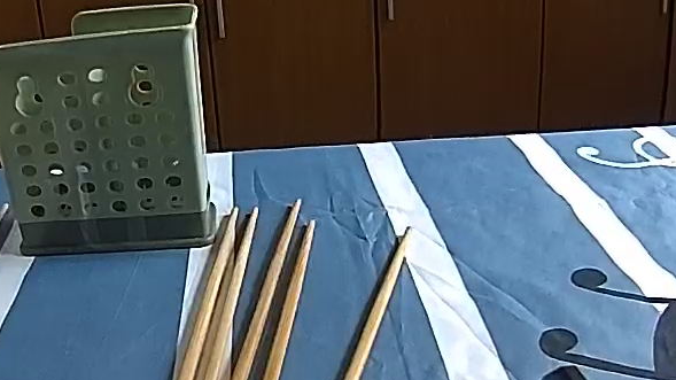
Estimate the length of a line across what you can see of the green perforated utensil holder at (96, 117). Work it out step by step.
True size ≈ 15.9 cm
Edges: (83, 11), (104, 250)
Size in pixels = √((104 - 83)² + (250 - 11)²) = 240 px
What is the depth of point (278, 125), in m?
1.681
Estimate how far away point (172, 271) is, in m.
0.434
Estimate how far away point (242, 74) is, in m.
1.624
